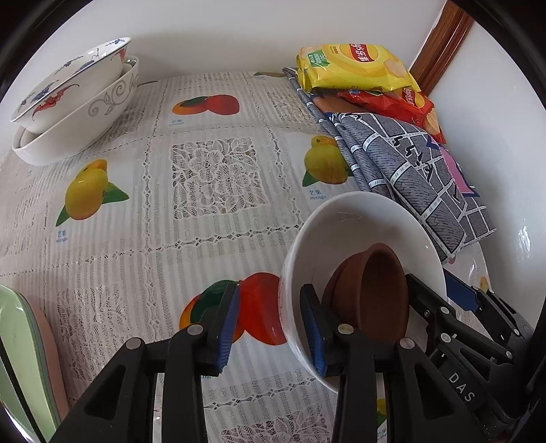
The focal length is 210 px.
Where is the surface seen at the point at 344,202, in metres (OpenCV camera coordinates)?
(0.044, -0.021, 0.117)

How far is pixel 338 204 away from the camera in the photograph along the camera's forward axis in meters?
0.115

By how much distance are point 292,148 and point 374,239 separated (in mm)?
124

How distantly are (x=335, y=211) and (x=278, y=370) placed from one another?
0.369 feet

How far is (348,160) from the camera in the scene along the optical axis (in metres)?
0.205

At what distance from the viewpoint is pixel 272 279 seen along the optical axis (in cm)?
14.9

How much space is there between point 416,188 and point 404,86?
193mm

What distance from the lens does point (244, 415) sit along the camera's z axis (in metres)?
0.106

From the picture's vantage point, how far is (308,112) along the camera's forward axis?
244 mm

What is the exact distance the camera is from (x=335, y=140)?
8.46 inches

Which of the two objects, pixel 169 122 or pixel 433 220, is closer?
pixel 433 220

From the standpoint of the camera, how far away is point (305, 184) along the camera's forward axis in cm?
19.0

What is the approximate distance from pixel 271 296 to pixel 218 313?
0.198 ft

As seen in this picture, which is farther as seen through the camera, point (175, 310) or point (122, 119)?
point (122, 119)

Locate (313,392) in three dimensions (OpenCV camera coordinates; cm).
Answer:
(3.2, 11.4, 12.1)

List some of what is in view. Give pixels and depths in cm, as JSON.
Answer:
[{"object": "white bowl", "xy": [345, 235], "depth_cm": 13.4}, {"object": "folded grey checked cloth", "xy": [410, 170], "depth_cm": 15.1}, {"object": "fruit-print tablecloth", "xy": [205, 170], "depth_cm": 17.3}]

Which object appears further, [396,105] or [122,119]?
[396,105]

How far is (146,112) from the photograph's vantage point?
19.5cm
